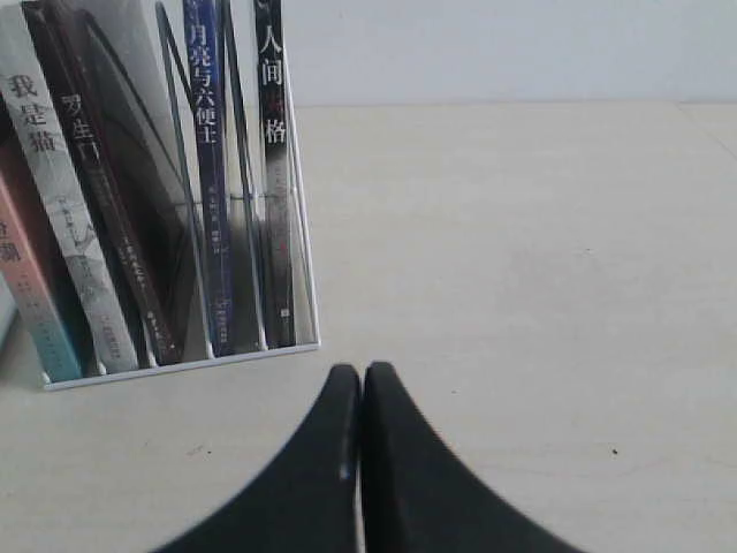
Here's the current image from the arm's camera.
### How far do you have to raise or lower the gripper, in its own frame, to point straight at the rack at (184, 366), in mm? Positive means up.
-113

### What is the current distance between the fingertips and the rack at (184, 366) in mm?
253

